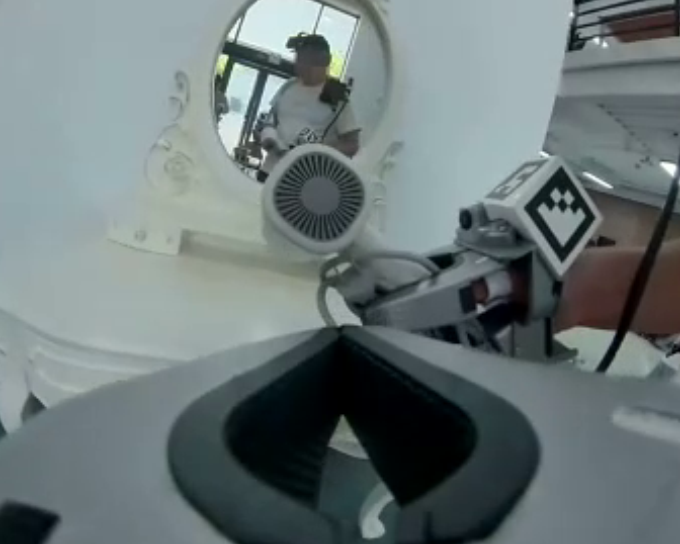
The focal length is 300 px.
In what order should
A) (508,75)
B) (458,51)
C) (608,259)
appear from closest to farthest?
(608,259) < (458,51) < (508,75)

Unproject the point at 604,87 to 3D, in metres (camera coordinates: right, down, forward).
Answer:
(2.611, -1.576, 2.053)

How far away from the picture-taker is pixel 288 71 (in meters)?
0.66

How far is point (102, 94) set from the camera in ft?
1.81

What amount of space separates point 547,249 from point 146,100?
32.73 inches

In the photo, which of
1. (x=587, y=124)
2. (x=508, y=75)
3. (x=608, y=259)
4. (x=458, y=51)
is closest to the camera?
(x=608, y=259)

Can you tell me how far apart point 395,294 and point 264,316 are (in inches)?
16.83

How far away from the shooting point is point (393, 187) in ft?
2.82

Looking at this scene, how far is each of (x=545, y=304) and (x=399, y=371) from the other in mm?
172

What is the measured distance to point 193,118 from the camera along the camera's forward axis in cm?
62.7

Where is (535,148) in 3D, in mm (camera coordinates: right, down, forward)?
(747, -425, 976)

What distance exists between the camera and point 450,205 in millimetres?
956

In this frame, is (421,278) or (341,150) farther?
(341,150)

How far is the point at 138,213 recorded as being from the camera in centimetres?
61.0

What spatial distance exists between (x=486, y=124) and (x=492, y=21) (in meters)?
0.34

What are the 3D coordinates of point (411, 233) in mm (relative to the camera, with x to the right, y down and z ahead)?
(229, -117, 958)

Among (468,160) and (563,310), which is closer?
(563,310)

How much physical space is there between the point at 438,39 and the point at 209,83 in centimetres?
65.3

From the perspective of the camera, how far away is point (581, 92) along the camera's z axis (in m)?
2.29

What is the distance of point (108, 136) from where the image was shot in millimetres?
603

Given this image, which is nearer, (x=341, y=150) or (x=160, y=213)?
(x=160, y=213)

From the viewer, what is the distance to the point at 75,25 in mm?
448

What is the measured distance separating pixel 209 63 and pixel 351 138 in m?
0.42
